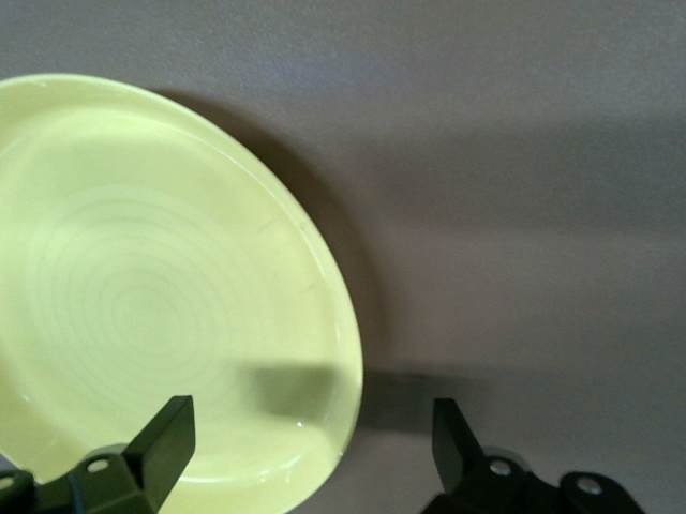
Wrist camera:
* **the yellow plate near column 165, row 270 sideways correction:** 2.2in to the left
